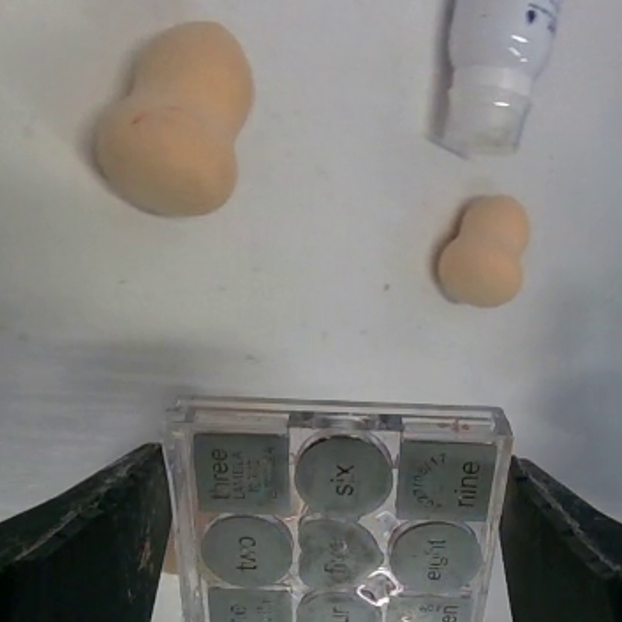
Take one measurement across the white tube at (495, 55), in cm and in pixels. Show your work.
True size ≈ 4.0 cm
Opposite edges: (450, 47), (546, 65)
Size in the image = sqrt((546 - 450)^2 + (65 - 47)^2) = 98 px
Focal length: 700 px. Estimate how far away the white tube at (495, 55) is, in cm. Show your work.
Depth = focal length * true size / size in the image = 700 * 4.0 / 98 = 28.6 cm
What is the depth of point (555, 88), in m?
0.37
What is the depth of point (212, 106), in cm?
18.6
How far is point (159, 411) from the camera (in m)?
0.23
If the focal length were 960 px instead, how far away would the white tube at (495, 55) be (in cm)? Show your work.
Depth = focal length * true size / size in the image = 960 * 4.0 / 98 = 39.2 cm
